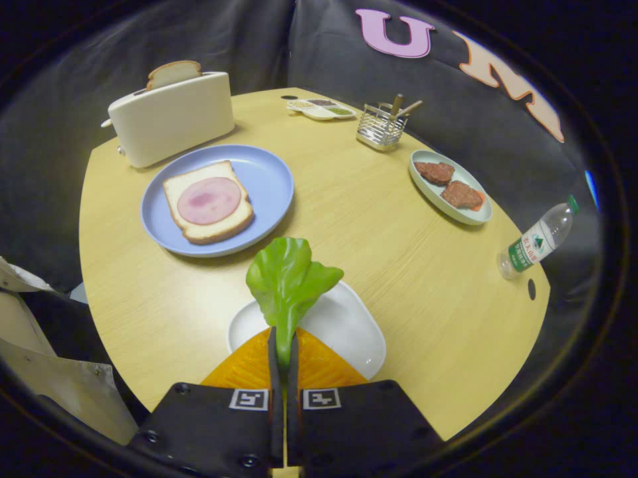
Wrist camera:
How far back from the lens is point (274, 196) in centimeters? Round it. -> 28
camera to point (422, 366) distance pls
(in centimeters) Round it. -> 19
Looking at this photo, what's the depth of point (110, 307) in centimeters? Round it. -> 16
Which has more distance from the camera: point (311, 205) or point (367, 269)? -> point (311, 205)
